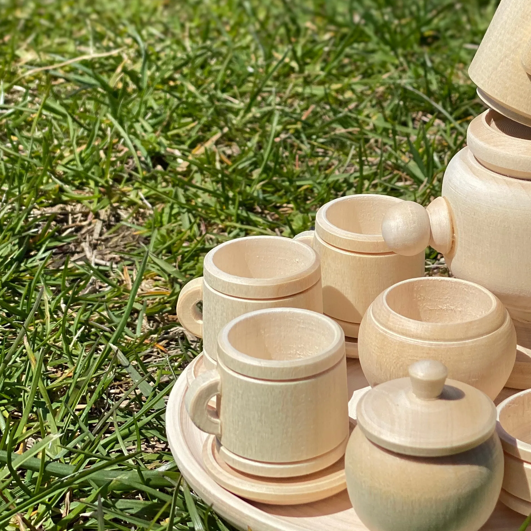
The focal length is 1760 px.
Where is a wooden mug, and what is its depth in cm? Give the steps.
Position in the image: (275, 392)
Endpoints: (262, 475), (290, 308)
Size in the image = √((290 − 262)² + (475 − 308)²) = 169 px
Real size ≈ 5.2 cm
Depth = focal length × real size ÷ size in the image = 1760 × 5.2 ÷ 169 = 54.2 cm
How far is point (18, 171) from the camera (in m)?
0.77
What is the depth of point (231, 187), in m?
0.78
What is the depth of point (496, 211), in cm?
57.5
